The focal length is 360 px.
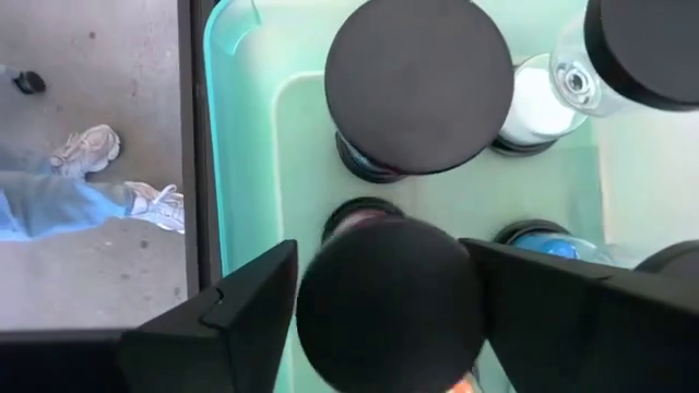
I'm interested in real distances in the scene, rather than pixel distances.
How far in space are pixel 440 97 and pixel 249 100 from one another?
0.125 metres

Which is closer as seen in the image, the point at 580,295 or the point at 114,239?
the point at 580,295

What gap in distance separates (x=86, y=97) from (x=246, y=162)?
3.596 feet

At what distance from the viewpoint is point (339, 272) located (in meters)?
0.082

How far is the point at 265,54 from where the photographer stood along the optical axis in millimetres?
188

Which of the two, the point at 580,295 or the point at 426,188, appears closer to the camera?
the point at 580,295

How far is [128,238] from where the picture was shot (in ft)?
3.331

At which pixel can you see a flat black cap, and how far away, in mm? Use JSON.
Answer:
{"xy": [390, 318], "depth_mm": 81}

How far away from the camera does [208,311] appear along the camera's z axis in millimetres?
62

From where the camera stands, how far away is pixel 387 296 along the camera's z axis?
8.1 cm

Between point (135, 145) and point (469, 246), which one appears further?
point (135, 145)

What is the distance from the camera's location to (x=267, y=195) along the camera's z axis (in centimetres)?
18.6

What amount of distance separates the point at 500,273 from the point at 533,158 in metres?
0.126

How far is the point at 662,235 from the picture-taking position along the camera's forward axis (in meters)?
0.183

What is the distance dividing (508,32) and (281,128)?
0.429ft

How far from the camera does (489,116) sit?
85 mm

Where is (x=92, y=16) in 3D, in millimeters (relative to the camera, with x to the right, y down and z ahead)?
(-724, -502, 994)

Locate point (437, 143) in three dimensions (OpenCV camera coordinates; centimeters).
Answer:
(2.1, -1.2, 8.5)
